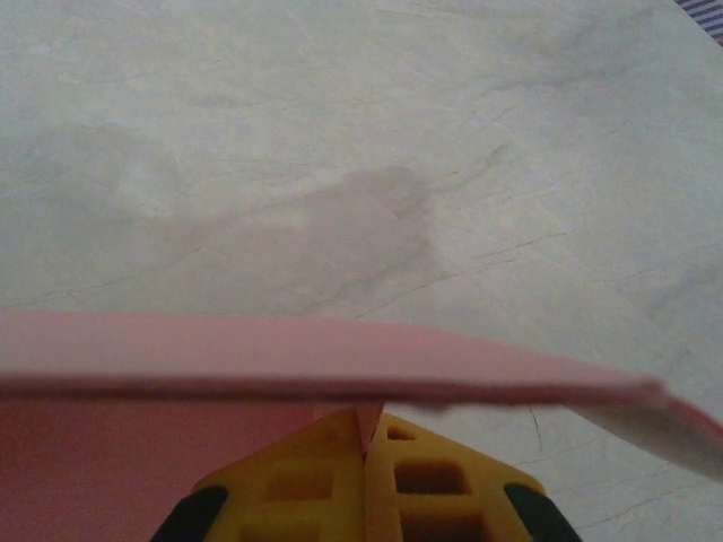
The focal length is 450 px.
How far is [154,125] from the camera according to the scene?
0.837 feet

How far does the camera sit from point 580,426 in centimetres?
19.0

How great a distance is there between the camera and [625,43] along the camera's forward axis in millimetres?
354

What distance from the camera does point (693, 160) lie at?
0.947 feet

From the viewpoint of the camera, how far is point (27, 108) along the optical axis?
25.2cm

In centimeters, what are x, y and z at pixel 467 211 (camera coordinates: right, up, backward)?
(6.2, 3.4, -24.6)

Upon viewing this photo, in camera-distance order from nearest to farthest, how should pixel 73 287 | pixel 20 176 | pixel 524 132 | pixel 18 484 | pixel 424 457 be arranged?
1. pixel 424 457
2. pixel 18 484
3. pixel 73 287
4. pixel 20 176
5. pixel 524 132

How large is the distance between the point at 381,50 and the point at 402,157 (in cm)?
10.6

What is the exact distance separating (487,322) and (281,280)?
0.100m

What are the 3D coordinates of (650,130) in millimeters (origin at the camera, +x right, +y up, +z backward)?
(201, 97, -300)

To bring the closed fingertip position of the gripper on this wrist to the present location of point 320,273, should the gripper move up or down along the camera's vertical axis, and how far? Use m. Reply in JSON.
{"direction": "up", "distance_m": 0.034}

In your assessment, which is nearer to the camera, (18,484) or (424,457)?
(424,457)

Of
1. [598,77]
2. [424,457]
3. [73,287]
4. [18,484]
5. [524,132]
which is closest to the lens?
[424,457]

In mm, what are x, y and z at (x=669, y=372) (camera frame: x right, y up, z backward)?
(148, -47, -208)

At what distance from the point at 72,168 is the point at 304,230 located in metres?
0.129

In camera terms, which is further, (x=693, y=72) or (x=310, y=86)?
(x=693, y=72)

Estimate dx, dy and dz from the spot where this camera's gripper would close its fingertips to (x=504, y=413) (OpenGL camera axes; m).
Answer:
(0.062, -0.026, -0.097)

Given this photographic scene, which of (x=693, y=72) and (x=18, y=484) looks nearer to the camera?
(x=18, y=484)

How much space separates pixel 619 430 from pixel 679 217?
146 millimetres

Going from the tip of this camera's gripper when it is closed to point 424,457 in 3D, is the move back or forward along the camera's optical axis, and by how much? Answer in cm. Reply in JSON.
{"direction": "back", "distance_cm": 2.2}

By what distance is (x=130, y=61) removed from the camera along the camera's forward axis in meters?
0.282

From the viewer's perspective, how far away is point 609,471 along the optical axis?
0.597ft

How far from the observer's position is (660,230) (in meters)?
0.254

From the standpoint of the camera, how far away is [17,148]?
0.237 meters

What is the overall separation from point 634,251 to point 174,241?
9.64 inches

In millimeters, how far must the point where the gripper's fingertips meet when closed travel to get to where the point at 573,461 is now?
133

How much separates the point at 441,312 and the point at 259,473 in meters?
0.156
